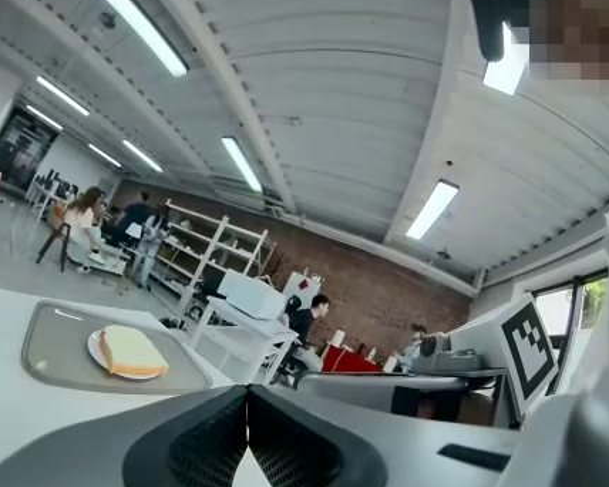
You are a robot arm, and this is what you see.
<question>depth from camera for pixel x=49, y=259
Use cm. Round it.</question>
<answer>Pixel x=49, y=259 lies at roughly 163 cm from the camera.</answer>
<question>how much behind pixel x=90, y=247 is pixel x=236, y=123
Use cm. Round it.</question>
<answer>The depth offset of pixel x=236, y=123 relative to pixel x=90, y=247 is 88 cm.</answer>
<question>Is pixel x=108, y=165 more distant from the camera than 1000 cm? Write 1 for yes and 0 for no.</question>
<answer>0</answer>
<question>What distance separates pixel x=379, y=215 from the camera? Use cm. Round it.</question>
<answer>The z-distance from the camera to pixel x=379, y=215 is 371 cm.</answer>
